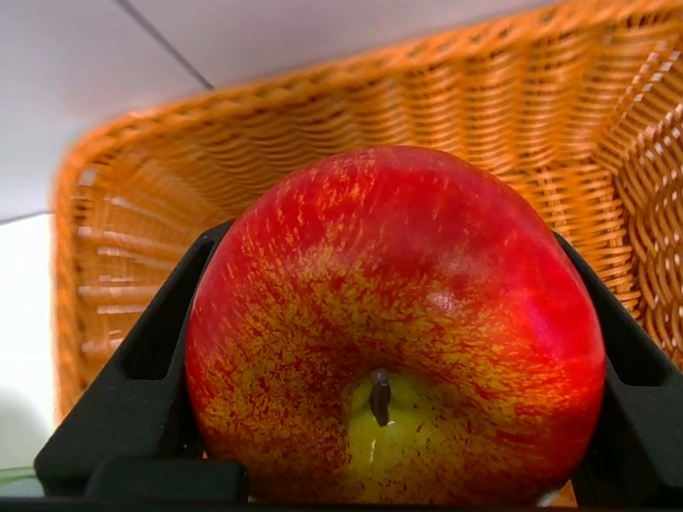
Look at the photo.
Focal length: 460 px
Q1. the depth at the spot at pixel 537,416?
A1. That's 72 millimetres.

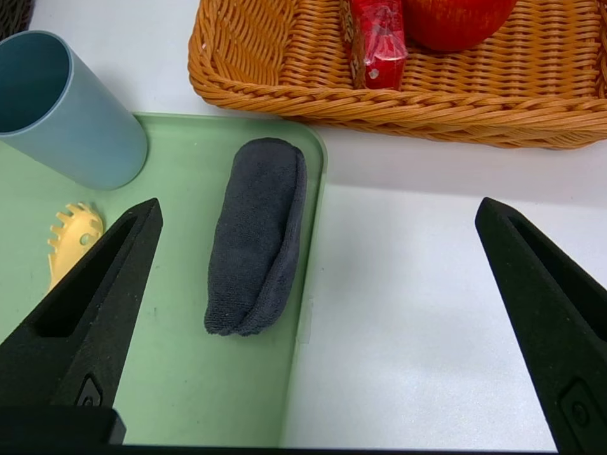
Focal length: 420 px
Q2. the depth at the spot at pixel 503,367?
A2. That's 260 millimetres.

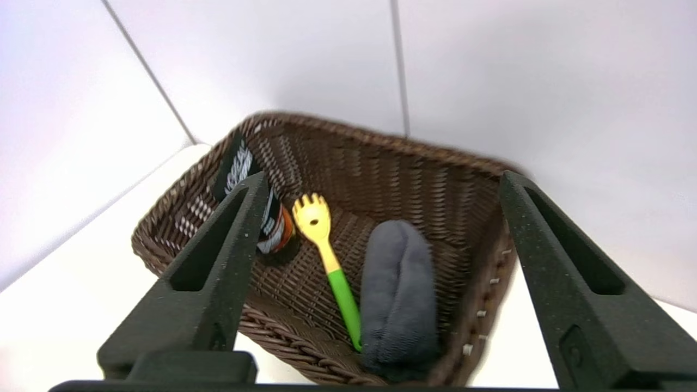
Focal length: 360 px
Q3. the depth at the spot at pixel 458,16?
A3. That's 221 millimetres.

